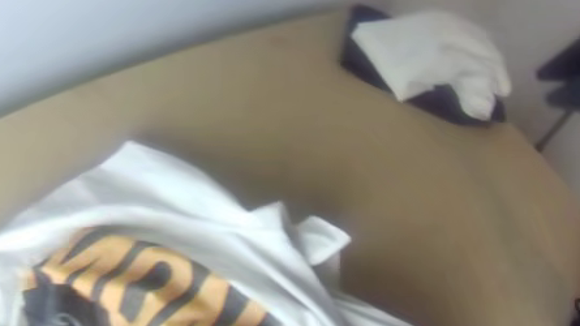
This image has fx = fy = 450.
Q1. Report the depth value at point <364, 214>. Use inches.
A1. 20.6 in

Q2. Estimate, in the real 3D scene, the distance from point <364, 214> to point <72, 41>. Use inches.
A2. 18.9 in

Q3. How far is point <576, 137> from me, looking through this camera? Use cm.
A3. 149.1 cm

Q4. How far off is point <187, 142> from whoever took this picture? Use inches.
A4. 20.4 in

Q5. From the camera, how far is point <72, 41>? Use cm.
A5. 60.1 cm

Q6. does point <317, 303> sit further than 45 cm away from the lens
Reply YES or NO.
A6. NO

